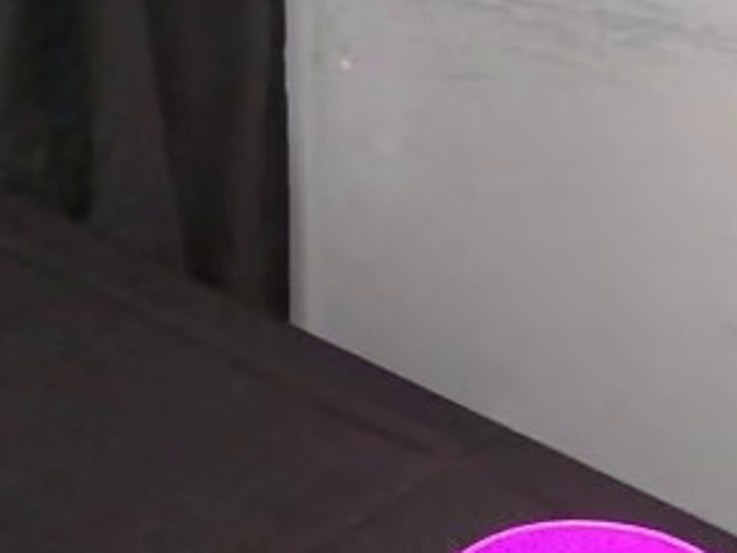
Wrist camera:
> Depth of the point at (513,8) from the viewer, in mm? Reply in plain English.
The point at (513,8) has a depth from the camera of 764 millimeters.
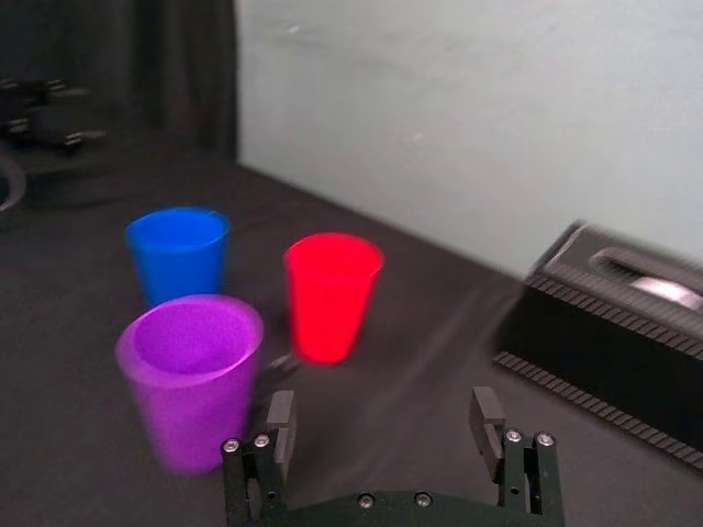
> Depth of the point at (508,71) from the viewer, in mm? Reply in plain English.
The point at (508,71) has a depth from the camera of 680 millimeters.
